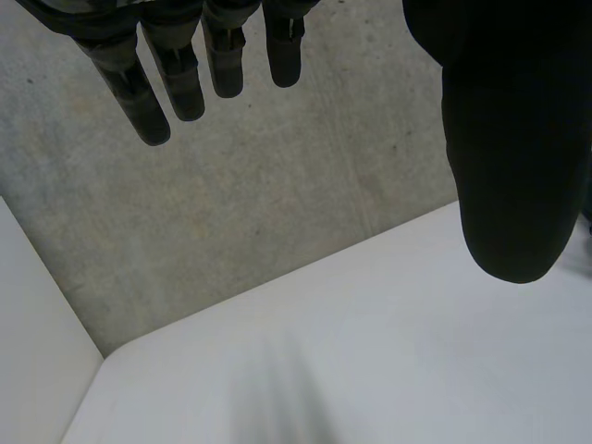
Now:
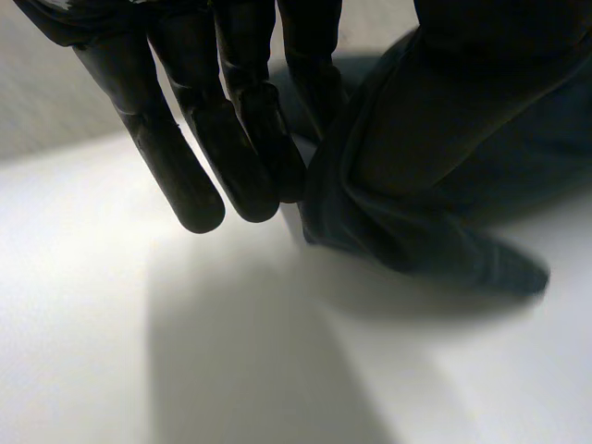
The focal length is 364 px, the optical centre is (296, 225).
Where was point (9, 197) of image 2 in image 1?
[224, 353]
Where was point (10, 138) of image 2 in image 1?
[200, 291]
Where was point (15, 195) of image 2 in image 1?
[228, 351]
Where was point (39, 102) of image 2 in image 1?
[220, 261]
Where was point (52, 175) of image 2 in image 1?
[245, 326]
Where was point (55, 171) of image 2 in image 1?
[245, 322]
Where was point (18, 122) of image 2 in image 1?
[206, 278]
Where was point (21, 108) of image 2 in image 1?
[208, 268]
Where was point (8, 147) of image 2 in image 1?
[198, 298]
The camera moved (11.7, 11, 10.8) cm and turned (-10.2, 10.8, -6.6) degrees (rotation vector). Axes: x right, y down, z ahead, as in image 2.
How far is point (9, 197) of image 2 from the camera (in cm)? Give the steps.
Same point in image 1: (224, 353)
Lens distortion: small
Without the rotation = (224, 353) rotated by (10.2, -10.8, 6.6) degrees = (143, 276)
Parallax in x = 143 - 9 = 134 px
Pixels from centre = 143 - 296 = -153 px
Depth = (focal length * move right - pixels from centre * move ahead) / parallax = (364 * 11.7 - (-153) * 10.8) / 134 = (4258.8 - (-1652.4)) / 134 = 5911.2 / 134 = 44.1 cm
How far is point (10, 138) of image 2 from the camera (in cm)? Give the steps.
Same point in image 1: (200, 291)
Lens distortion: small
Without the rotation = (200, 291) rotated by (10.2, -10.8, 6.6) degrees = (120, 212)
Parallax in x = 120 - 10 = 110 px
Pixels from centre = 120 - 296 = -176 px
Depth = (focal length * move right - pixels from centre * move ahead) / parallax = (364 * 11.7 - (-176) * 10.8) / 110 = (4258.8 - (-1900.8)) / 110 = 6159.6 / 110 = 56.0 cm
